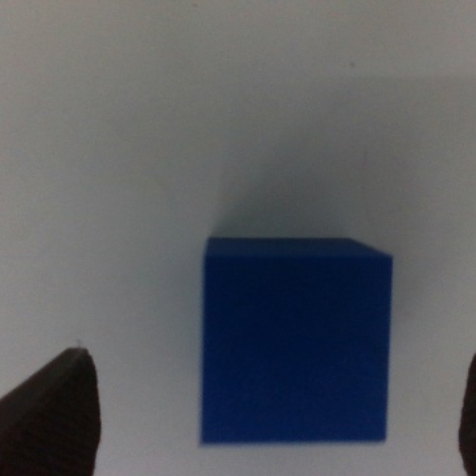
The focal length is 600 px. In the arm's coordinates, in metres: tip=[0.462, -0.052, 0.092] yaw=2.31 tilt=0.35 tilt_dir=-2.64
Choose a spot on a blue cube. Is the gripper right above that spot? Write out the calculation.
Blue cube: at (296, 339)
Spot straight below the gripper: (259, 367)
Offset right in the image ≈ 0.010 m
Offset up in the image ≈ 0.008 m
Image right, in the arm's axes = (cos(yaw), sin(yaw)) = (cos(2.31), sin(2.31)) = (-0.674, 0.739)
Image up, in the arm's axes = (-sin(yaw), cos(yaw)) = (-0.739, -0.674)
Move = offset right * image right + offset up * image up = 0.010 * (-0.674, 0.739) + 0.008 * (-0.739, -0.674) = (-0.013, 0.002) m
New position = tip + move = (0.462, -0.052) + (-0.013, 0.002) = (0.449, -0.050) m
Length of the move = sqrt((-0.013)^2 + 0.002^2) = 0.013 m
Lined up (within 0.02 m)? 0.013 < 0.02, so yes
